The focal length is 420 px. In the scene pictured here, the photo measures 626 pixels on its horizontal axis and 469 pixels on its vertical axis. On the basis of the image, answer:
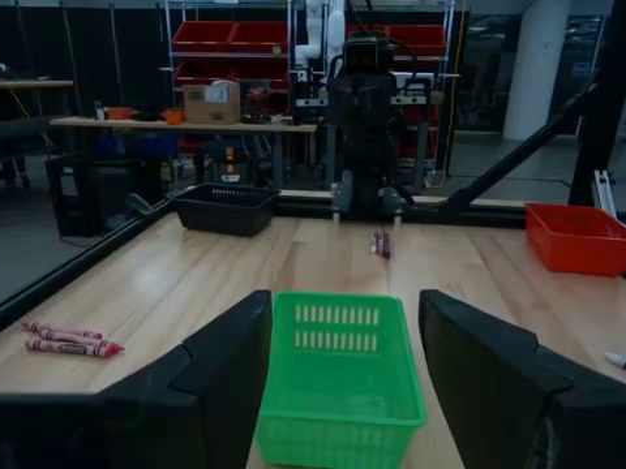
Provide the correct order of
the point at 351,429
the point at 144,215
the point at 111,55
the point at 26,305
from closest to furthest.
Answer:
1. the point at 351,429
2. the point at 26,305
3. the point at 144,215
4. the point at 111,55

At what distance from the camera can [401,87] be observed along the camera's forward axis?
0.579 m

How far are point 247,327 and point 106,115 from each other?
307.0 cm

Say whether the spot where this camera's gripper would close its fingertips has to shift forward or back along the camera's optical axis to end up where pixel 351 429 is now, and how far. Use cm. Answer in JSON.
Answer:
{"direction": "forward", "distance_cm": 13.4}

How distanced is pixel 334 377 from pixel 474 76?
4.992 m

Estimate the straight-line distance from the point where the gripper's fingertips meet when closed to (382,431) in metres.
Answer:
0.165

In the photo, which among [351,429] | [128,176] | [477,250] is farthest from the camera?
[128,176]

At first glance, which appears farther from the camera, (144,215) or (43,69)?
(43,69)

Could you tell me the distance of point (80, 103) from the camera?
11.968ft

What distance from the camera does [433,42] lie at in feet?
12.328

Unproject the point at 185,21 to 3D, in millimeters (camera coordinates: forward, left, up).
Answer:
(3610, 1086, 1822)

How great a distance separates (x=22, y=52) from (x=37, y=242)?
2.031 m

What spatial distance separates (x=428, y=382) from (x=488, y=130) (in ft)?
16.449

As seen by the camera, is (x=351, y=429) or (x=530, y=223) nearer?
(x=351, y=429)

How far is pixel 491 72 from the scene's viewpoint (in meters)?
4.617

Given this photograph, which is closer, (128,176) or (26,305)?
(26,305)

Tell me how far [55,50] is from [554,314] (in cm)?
434.3

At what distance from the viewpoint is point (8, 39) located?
11.790 feet

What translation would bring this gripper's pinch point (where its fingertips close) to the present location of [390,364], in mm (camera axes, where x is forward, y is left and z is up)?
(234, -53, -86)

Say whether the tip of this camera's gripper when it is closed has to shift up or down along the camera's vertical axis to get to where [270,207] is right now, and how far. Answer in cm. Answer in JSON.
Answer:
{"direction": "up", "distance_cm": 6.6}

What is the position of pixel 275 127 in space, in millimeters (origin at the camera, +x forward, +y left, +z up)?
(2614, 229, 663)

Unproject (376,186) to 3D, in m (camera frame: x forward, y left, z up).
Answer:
(0.736, -0.110, 0.083)

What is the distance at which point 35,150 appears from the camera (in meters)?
3.407

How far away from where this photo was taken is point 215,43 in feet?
11.601

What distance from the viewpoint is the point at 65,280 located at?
510 mm

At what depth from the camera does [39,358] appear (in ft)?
1.222

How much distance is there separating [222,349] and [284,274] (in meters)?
0.476
